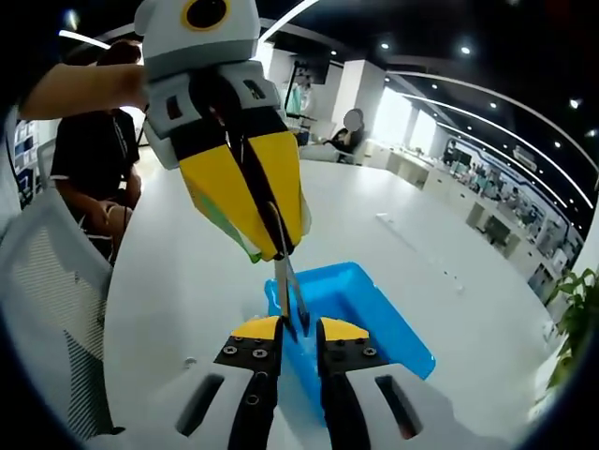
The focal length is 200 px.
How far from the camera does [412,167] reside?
2612mm

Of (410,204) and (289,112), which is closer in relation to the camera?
(410,204)

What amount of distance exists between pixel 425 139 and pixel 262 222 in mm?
5885

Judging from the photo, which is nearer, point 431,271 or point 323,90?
point 431,271

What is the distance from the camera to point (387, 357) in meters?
0.182

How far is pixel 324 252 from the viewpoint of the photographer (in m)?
0.333

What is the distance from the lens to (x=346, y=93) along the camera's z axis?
11.264 feet

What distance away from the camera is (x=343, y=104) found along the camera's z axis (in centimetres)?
356.2

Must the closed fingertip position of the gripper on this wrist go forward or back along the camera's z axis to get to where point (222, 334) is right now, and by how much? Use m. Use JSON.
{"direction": "forward", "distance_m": 0.054}

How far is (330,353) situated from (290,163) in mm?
81

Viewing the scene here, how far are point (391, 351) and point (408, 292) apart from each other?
5.29 inches

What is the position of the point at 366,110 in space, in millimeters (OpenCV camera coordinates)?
(1395, -2548, 3519)

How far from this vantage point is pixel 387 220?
0.498m

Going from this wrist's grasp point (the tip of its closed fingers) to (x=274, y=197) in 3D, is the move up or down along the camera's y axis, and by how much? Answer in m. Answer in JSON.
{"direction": "up", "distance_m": 0.074}

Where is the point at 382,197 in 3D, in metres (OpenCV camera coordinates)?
(0.284, -0.113, 0.646)

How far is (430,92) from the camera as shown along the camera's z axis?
3128 millimetres

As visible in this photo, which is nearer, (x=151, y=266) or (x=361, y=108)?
(x=151, y=266)

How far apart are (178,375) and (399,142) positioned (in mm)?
5137

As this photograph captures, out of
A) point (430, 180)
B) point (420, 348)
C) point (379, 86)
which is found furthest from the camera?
point (379, 86)

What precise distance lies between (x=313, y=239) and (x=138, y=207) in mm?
377

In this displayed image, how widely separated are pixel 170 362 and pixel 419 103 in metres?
5.946

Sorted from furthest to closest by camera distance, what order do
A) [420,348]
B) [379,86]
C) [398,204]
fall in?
1. [379,86]
2. [398,204]
3. [420,348]

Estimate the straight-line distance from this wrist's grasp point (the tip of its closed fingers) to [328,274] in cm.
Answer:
10.9

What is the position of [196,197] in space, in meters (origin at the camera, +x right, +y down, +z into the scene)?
(-0.043, -0.013, 0.072)

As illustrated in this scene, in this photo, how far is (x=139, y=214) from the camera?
0.301 m

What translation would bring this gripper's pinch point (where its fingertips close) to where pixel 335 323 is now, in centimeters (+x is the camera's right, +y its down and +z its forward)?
(1.4, -1.2, -2.9)

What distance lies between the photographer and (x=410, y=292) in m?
0.288
